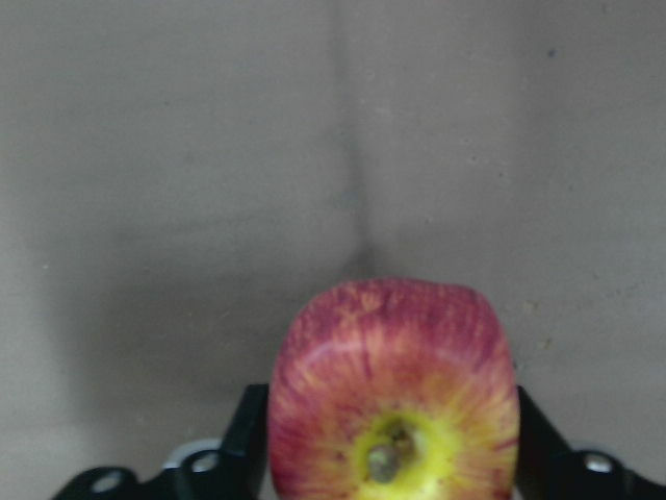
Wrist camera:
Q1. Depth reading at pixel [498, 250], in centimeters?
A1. ~19.6 cm

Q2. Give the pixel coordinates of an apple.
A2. [394, 386]

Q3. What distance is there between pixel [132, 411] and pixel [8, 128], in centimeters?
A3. ~12.7 cm

